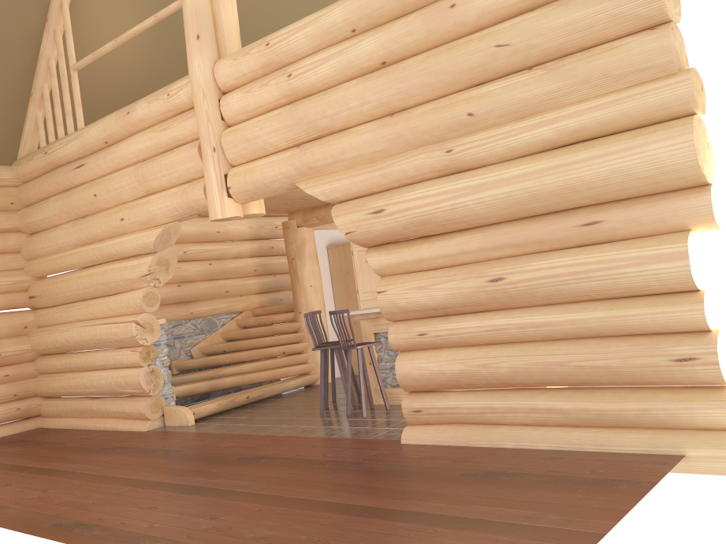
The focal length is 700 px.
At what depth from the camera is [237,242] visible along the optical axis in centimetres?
1293

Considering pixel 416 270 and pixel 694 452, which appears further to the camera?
pixel 416 270

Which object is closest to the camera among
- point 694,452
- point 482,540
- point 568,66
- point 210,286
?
point 482,540

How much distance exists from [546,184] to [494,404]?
6.51 ft

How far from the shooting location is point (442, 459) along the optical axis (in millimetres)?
5959

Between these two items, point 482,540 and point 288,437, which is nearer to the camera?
point 482,540

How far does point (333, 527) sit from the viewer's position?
462cm

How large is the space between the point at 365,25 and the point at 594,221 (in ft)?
10.1

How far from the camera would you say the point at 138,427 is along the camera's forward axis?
9756mm

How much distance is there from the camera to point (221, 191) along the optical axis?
326 inches

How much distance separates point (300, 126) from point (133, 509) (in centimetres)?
410

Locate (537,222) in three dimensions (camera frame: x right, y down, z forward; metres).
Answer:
(1.48, -0.42, 5.93)

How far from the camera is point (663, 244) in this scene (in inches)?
205

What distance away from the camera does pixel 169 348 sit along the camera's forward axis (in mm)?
11556

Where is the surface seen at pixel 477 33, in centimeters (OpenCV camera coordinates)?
(100, -209, 615)

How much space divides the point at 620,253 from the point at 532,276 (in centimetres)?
74

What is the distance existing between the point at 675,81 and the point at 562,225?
4.46ft

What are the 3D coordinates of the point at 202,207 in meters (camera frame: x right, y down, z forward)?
(-2.00, -0.80, 8.69)

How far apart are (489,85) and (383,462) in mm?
3417

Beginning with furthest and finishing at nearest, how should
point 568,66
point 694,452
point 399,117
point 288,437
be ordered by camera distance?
point 288,437
point 399,117
point 568,66
point 694,452

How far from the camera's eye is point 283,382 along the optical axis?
450 inches

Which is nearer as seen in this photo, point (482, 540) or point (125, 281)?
point (482, 540)

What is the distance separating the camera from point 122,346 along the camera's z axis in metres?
10.1
